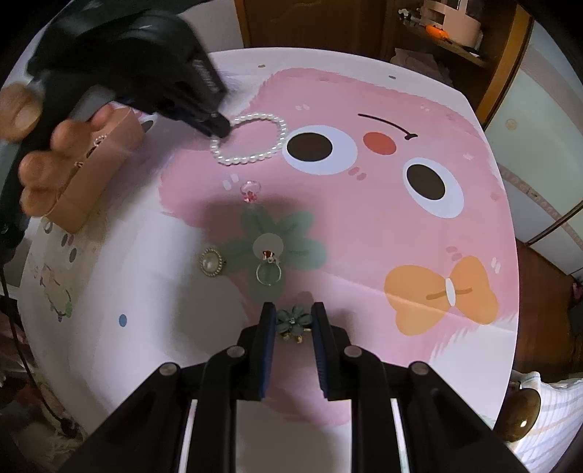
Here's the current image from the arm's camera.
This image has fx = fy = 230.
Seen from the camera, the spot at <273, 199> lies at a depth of 17.1 centimeters.
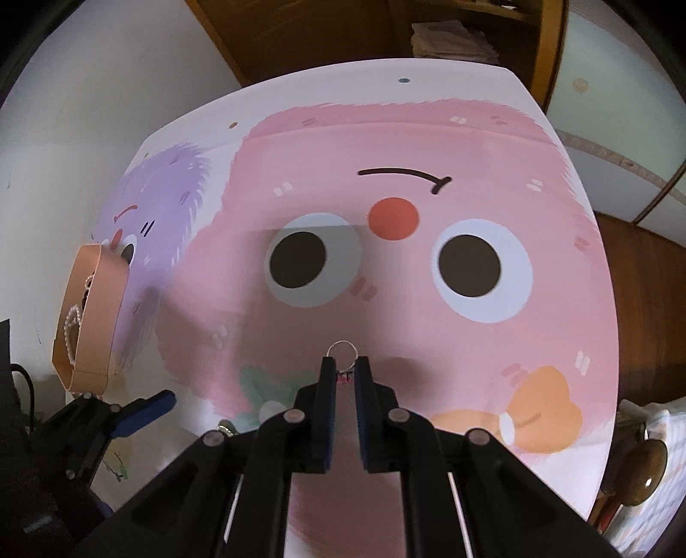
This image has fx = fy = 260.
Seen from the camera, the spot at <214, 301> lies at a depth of 18.2 centimeters.
